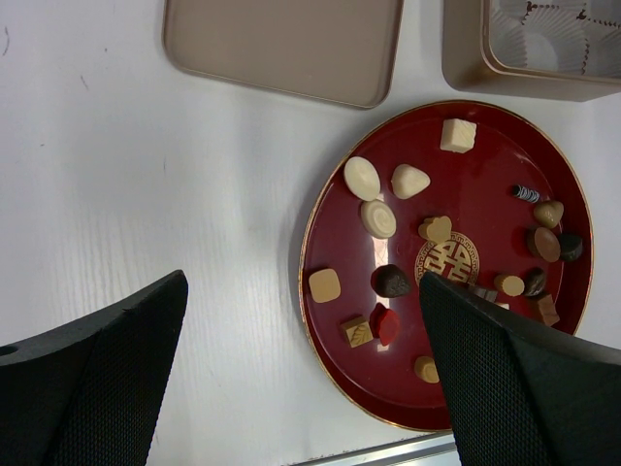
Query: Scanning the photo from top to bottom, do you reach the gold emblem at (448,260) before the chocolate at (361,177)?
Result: No
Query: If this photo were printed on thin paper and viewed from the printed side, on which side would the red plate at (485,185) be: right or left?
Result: Right
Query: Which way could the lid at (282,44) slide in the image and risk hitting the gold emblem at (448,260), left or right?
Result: Right
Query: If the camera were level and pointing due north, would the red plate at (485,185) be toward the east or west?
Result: East
